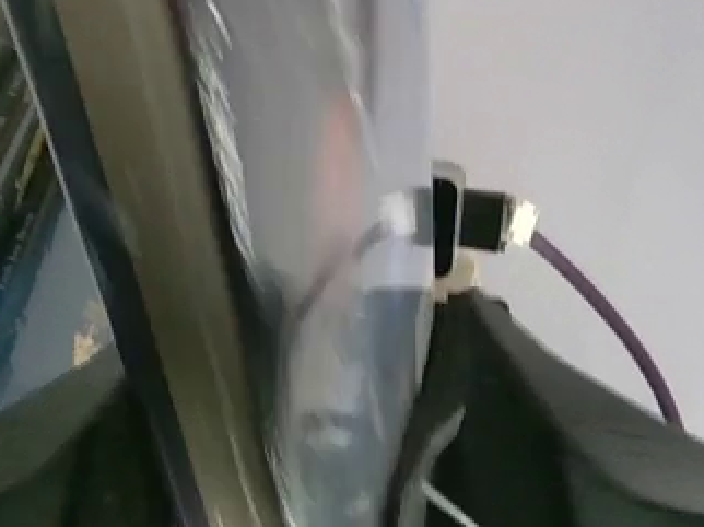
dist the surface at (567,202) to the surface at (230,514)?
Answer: Roughly 76.9 cm.
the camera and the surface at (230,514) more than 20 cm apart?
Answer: No.
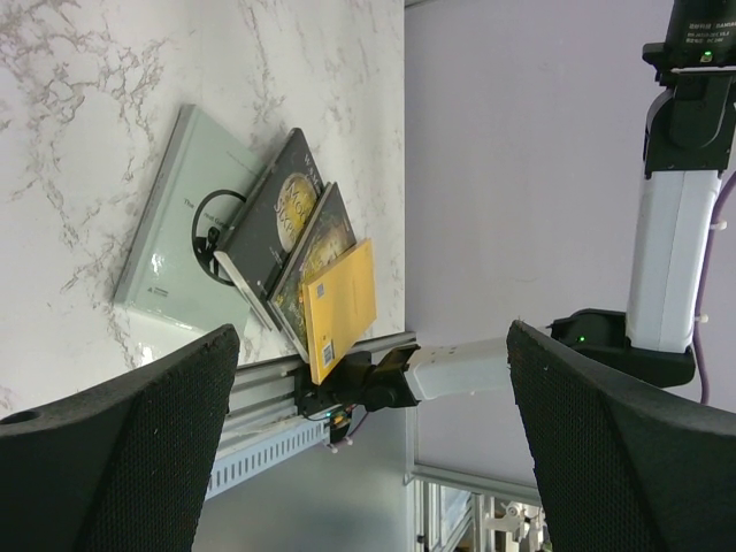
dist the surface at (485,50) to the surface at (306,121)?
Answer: Roughly 46.3 cm.
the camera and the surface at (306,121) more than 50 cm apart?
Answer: Yes.
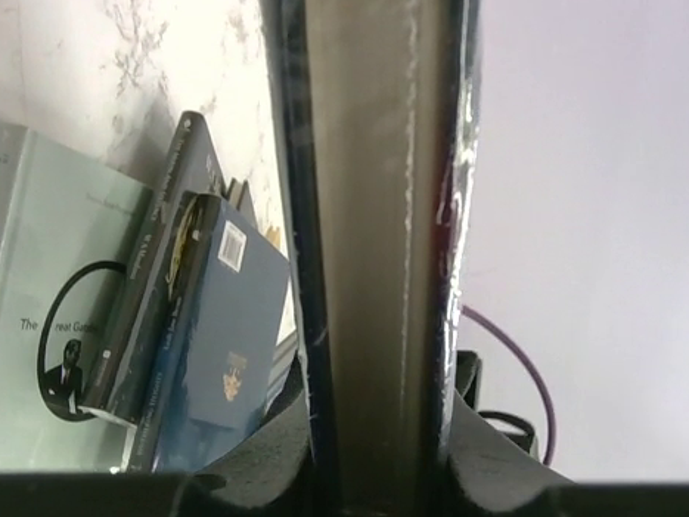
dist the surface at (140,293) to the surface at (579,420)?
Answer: Roughly 71.3 cm.
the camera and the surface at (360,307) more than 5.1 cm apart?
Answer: Yes.
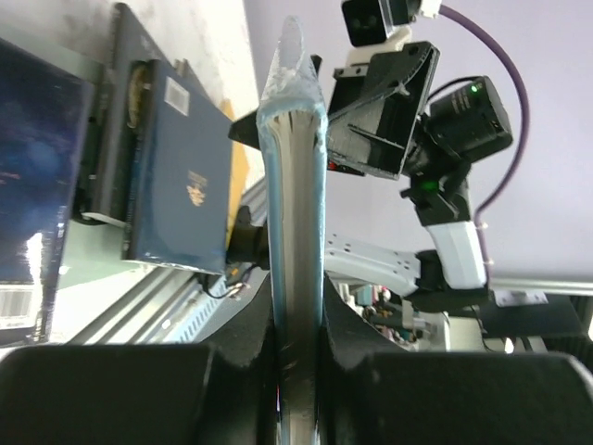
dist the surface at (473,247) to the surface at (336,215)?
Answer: Roughly 45.5 cm.
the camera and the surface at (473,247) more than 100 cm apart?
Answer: No.
